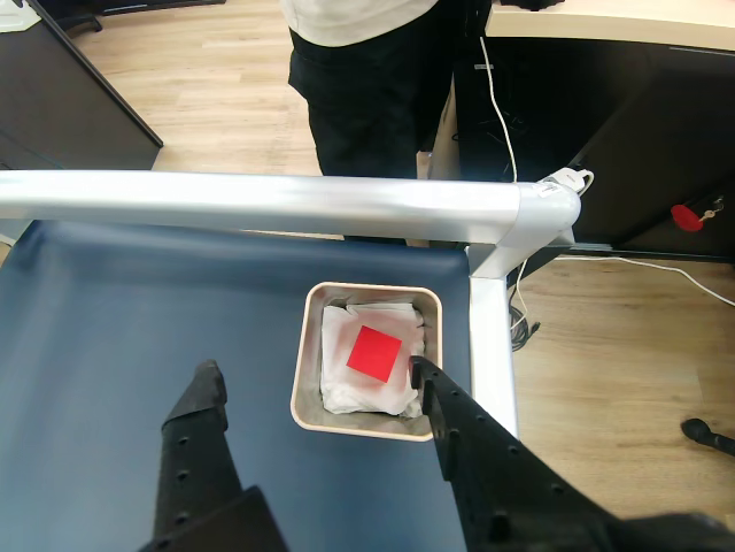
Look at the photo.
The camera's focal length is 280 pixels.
* **which nearer the blue tabletop @ column 138, row 312 or the surface at column 159, row 454:** surface at column 159, row 454
* **closer one (the surface at column 650, row 480, the surface at column 103, row 329):** surface at column 103, row 329
* **the surface at column 442, row 401 depth (from camera) (inches):** 3.6
* **nearest pick (the surface at column 392, row 370, the surface at column 625, row 439):** surface at column 392, row 370
* **the surface at column 659, row 148 z distance from camera (inches):** 21.8
* **the surface at column 442, row 401 to the surface at column 159, row 454 straight line (inches):** 9.3
